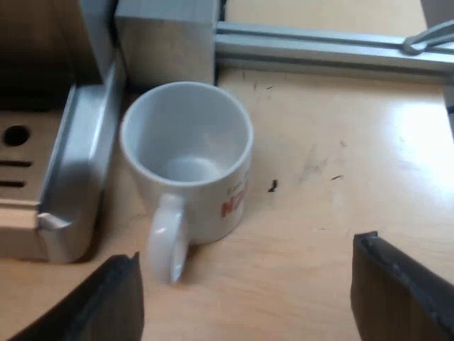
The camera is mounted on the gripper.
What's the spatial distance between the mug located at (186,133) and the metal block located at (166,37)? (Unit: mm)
Roughly 85 mm

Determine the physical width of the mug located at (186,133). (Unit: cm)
Roughly 7.1 cm

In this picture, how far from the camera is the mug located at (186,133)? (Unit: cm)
Roughly 32.5 cm

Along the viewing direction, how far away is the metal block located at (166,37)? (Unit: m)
Roughly 0.350 m

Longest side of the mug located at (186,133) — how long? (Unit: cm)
Roughly 11.9 cm

